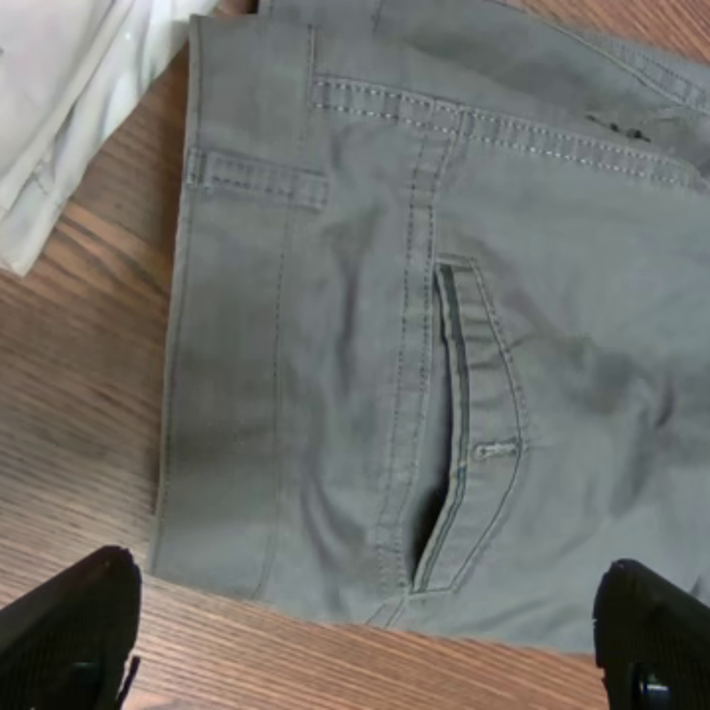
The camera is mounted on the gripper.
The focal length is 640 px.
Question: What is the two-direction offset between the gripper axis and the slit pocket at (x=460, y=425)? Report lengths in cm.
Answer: right: 3.1 centimeters / down: 4.6 centimeters

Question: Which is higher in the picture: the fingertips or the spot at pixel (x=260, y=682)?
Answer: the fingertips

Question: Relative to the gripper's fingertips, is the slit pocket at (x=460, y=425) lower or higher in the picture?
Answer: higher

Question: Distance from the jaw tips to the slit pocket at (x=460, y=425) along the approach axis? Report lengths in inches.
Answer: 4.6 inches

